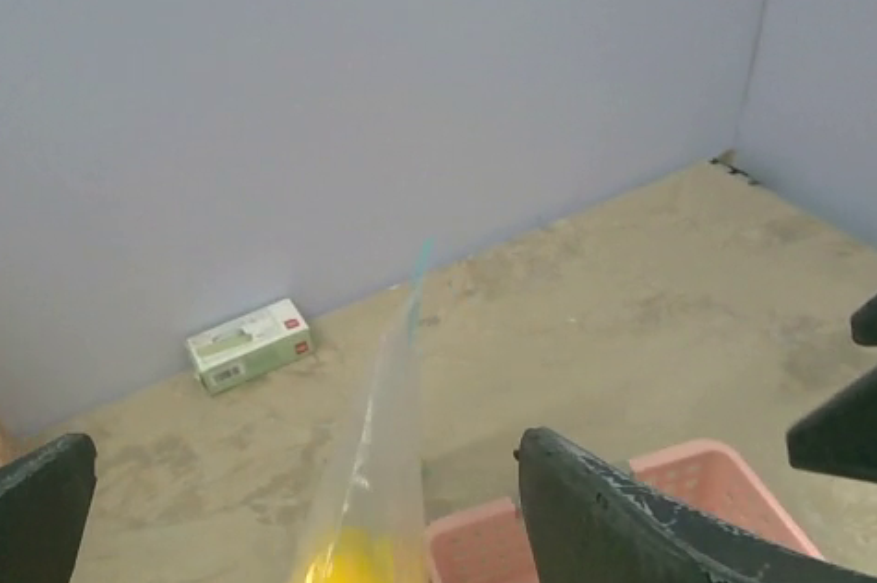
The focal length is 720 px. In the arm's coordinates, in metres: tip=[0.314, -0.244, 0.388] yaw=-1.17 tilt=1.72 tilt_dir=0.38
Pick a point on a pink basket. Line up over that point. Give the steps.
Pink basket: at (479, 550)
Spot straight below the gripper: below the image
Offset right in the image ~ 0.047 m
Offset up in the image ~ 0.173 m
Image right, in the arm's axes = (cos(yaw), sin(yaw)) = (cos(-1.17), sin(-1.17)) = (0.390, -0.921)
Image up, in the arm's axes = (-sin(yaw), cos(yaw)) = (0.921, 0.390)
Move = offset right * image right + offset up * image up = 0.047 * (0.390, -0.921) + 0.173 * (0.921, 0.390) = (0.178, 0.024) m
Goal = tip + move = (0.314, -0.244) + (0.178, 0.024) = (0.492, -0.220) m
Distance to move = sqrt(0.178**2 + 0.024**2) = 0.180 m
Lined up before moving (within 0.02 m)? 0.180 >= 0.02, so no
